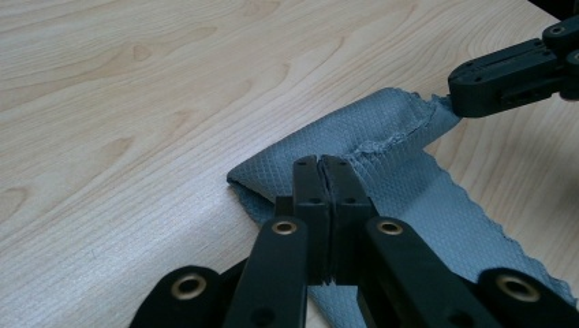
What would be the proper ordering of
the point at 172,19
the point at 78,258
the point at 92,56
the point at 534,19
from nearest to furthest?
the point at 78,258 < the point at 92,56 < the point at 172,19 < the point at 534,19

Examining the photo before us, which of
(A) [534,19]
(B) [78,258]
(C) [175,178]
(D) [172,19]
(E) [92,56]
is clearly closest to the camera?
(B) [78,258]

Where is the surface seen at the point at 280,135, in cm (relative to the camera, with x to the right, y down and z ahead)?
(-0.5, -1.7, 18.1)

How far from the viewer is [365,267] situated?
0.07 metres

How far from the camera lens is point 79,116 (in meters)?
0.16

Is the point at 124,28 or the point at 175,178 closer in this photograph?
the point at 175,178

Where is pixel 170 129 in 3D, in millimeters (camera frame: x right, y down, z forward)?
(-68, -20, 169)

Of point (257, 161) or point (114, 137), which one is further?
point (114, 137)

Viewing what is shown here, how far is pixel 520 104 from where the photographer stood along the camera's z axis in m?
0.13

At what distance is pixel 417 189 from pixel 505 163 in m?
0.09

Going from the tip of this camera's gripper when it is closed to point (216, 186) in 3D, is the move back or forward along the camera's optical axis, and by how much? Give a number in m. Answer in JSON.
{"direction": "forward", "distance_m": 0.044}

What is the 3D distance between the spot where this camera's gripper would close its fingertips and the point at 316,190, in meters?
0.03

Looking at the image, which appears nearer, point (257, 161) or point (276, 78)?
point (257, 161)

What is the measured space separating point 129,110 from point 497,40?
0.34 m

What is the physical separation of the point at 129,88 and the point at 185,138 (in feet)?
0.16

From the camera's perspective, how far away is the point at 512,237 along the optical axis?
0.578 ft

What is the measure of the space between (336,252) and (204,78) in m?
0.15

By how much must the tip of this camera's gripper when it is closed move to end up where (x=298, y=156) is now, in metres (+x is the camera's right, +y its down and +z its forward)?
(-0.006, -0.010, 0.029)

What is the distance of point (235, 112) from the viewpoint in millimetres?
183

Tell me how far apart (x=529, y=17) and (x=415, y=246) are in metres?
0.41

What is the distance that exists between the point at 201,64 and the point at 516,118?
0.808 ft

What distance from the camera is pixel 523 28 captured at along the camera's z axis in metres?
0.32

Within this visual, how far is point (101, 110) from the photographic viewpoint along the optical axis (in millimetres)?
166

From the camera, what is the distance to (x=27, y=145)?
148 mm

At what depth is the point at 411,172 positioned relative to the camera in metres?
0.18

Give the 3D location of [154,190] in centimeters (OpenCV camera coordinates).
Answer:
(-6.7, 1.4, 14.9)

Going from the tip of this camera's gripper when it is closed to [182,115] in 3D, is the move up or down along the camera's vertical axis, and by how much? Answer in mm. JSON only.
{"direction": "up", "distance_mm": 35}
